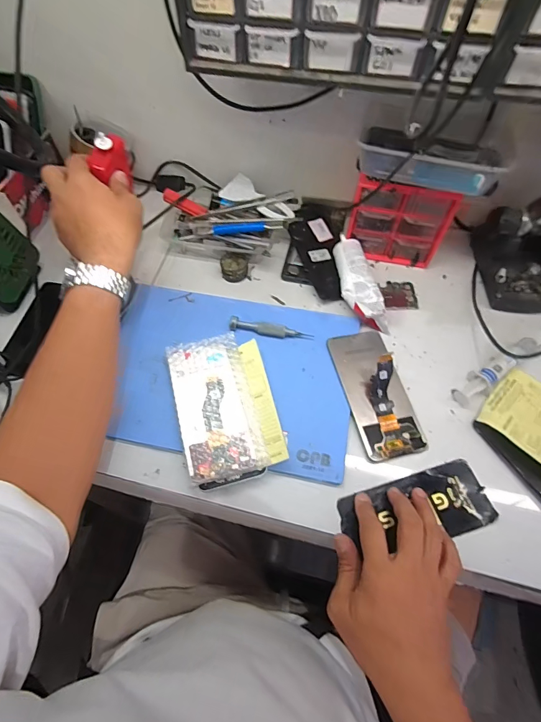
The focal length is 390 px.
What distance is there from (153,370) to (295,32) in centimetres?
36.9

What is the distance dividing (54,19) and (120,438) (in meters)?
0.59

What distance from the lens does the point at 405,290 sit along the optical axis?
1.806 feet

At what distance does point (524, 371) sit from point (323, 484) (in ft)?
0.96

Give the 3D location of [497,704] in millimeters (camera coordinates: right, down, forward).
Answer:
(530, 806, 908)

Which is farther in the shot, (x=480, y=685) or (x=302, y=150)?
(x=480, y=685)

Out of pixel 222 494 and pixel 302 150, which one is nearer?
pixel 222 494

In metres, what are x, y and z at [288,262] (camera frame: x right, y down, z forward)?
(0.026, -0.142, 0.565)

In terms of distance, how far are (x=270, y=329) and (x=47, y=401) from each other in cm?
26.4

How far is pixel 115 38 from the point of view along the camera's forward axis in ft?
1.87

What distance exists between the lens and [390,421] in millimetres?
447

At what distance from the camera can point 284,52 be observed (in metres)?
0.37

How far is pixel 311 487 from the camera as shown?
41.1cm

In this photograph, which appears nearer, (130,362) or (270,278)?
(130,362)

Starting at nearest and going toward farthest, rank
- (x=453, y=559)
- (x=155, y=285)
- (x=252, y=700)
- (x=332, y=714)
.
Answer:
(x=252, y=700), (x=332, y=714), (x=453, y=559), (x=155, y=285)

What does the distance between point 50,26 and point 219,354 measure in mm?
528

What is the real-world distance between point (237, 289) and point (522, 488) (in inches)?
16.32

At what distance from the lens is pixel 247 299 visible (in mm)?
546

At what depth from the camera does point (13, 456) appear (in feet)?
1.03

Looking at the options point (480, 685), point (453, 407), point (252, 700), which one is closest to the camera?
point (252, 700)

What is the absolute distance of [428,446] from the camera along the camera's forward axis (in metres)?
0.44

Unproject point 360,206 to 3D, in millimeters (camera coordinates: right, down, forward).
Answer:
(118, -204, 522)

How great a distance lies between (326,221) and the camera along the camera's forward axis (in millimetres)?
592
